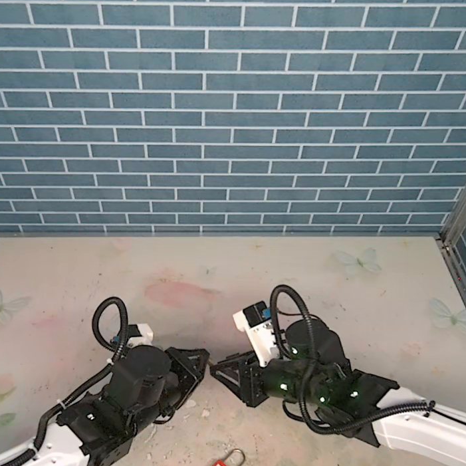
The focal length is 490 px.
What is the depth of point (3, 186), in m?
1.157
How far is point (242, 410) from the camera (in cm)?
94.1
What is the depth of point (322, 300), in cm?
111.6
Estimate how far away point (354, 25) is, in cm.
87.6
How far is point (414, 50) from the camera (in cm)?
91.7
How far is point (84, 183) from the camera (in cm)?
114.9
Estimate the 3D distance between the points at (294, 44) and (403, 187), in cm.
46.0
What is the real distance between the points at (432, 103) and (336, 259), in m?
0.397
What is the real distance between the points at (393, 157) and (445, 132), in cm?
11.3
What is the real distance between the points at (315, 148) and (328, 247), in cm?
27.2
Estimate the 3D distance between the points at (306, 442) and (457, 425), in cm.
41.4
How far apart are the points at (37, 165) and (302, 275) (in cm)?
66.2
